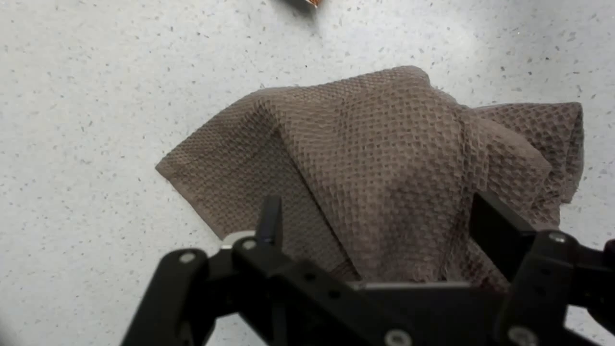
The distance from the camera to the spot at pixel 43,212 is 0.293 metres.
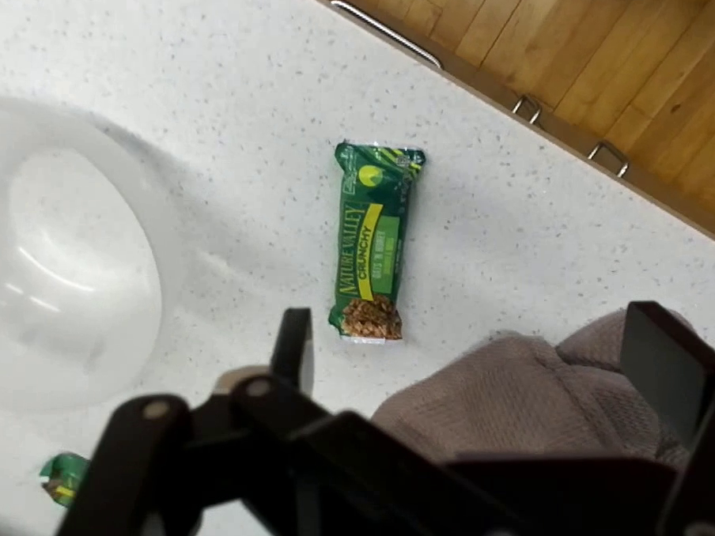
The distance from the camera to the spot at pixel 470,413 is 0.385 metres.
